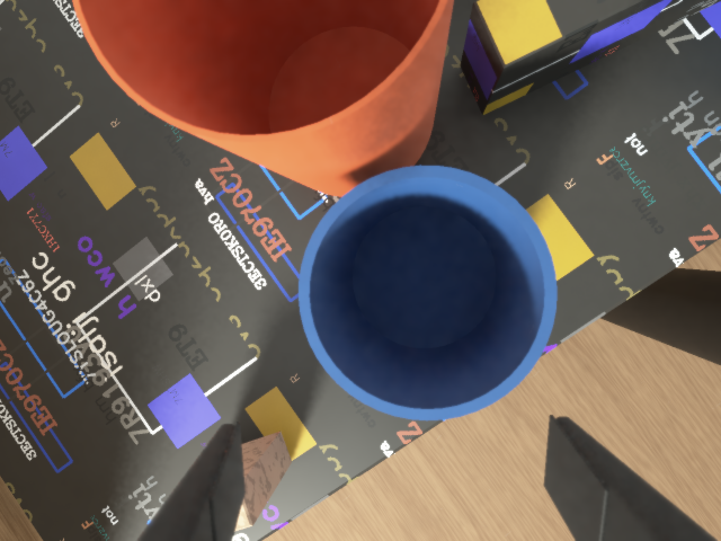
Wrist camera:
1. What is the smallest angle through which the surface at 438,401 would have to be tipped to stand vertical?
0°
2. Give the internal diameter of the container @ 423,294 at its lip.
6.9 cm
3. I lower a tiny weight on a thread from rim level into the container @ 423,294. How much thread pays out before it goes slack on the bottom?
9.0 cm
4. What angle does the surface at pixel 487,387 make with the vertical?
1°
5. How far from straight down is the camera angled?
7°
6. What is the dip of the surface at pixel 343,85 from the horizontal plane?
0°
